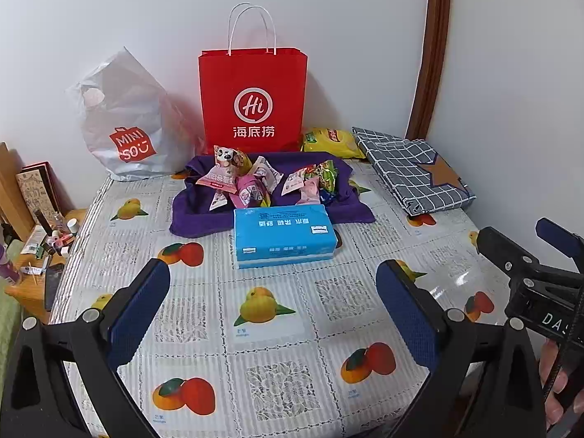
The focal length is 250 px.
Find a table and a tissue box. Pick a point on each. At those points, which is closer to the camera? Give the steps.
Table: at (277, 361), depth ≈ 27.2 cm
Tissue box: at (284, 235), depth ≈ 37.4 cm
Comparison: 27.2 < 37.4
Closer: table
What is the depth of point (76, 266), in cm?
35.0
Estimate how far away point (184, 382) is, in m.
0.237
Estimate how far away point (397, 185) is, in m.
0.525
